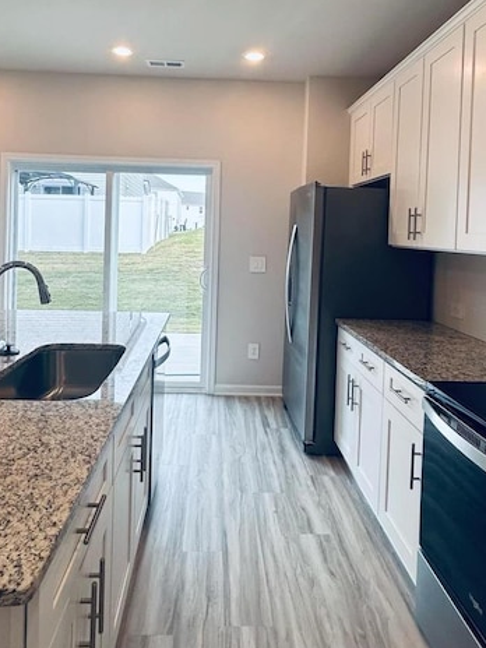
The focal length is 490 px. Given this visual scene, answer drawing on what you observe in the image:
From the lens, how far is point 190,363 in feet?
14.5

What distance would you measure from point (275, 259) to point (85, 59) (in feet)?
7.25

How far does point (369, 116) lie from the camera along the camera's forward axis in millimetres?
3257

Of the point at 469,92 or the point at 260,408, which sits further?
the point at 260,408

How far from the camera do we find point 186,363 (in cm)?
442

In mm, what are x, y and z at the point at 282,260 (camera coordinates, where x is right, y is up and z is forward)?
(335, 575, 4158)

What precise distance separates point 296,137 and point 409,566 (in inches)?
124

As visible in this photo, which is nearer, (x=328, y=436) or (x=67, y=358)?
(x=67, y=358)

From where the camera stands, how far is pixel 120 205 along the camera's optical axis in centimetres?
413

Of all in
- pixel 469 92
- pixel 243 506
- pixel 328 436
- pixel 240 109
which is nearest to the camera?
pixel 469 92

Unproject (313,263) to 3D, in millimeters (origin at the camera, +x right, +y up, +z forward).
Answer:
(437, 404, 3051)

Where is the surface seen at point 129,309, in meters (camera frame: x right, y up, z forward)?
(-1.01, 0.17, 4.34)

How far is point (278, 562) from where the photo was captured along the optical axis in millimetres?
2296

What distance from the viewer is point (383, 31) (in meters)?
2.84

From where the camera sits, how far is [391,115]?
2831 mm

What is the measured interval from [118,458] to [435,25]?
3007mm

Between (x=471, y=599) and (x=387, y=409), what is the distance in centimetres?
82

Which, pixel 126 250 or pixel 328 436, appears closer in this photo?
pixel 328 436

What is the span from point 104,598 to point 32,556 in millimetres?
634

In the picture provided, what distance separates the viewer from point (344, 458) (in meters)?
3.15

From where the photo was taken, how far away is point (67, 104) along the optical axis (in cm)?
385

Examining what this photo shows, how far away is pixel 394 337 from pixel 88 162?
9.49 feet

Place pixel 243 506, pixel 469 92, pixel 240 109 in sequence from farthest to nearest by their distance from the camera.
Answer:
pixel 240 109, pixel 243 506, pixel 469 92
